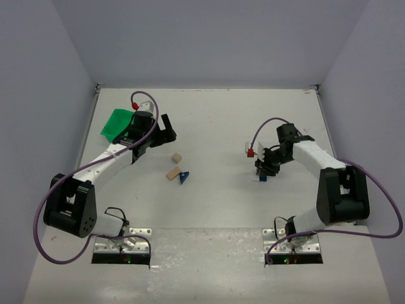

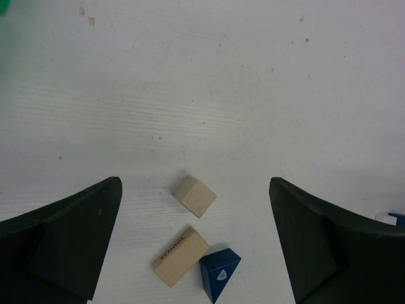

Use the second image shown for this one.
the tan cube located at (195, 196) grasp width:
0.037m
